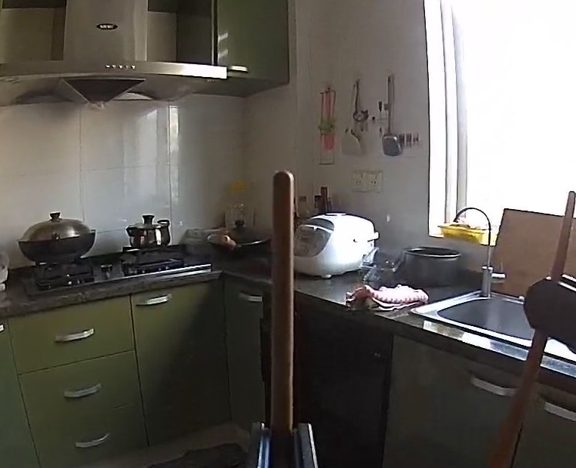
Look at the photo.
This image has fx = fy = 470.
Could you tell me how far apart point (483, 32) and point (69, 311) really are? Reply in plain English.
The estimated distance from point (69, 311) to point (483, 32) is 186.9 centimetres.
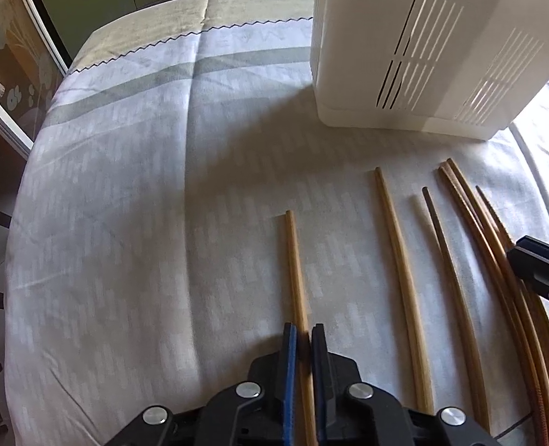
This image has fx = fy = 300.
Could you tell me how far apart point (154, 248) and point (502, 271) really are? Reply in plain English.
The estimated distance from point (502, 271) to point (154, 248) is 19.3 centimetres.
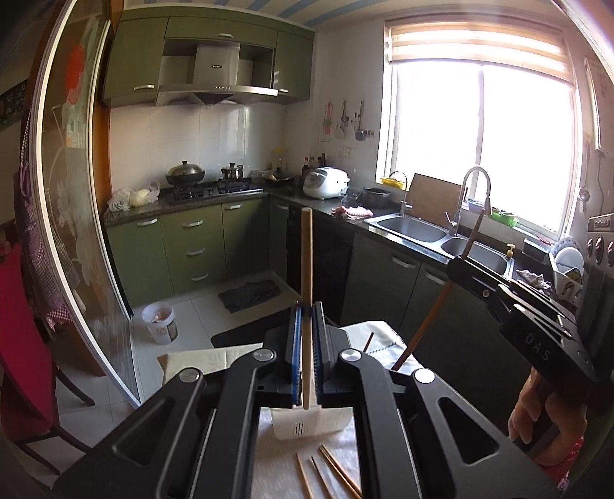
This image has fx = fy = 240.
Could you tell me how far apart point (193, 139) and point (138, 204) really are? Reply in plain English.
The estimated distance from point (138, 204) to point (193, 139) is 77.5 centimetres.
